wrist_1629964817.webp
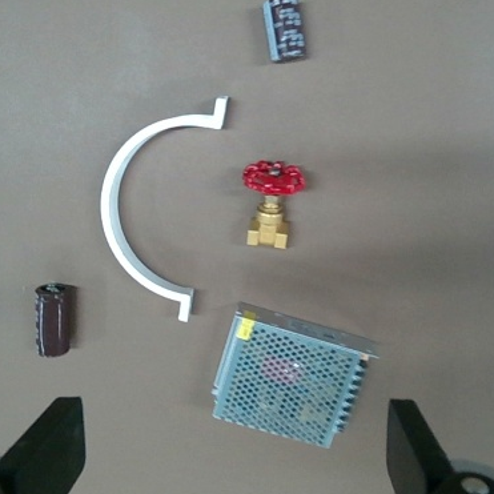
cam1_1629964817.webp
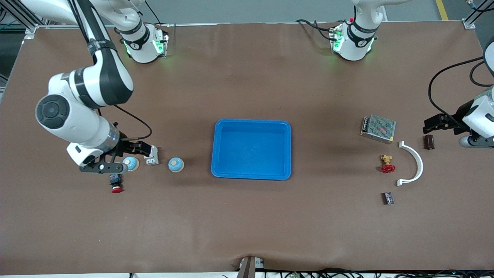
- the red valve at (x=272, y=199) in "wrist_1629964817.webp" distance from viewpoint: 0.43 m
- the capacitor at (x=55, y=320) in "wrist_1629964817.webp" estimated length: 0.07 m
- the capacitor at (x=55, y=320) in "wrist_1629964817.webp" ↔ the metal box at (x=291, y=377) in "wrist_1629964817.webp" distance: 0.22 m
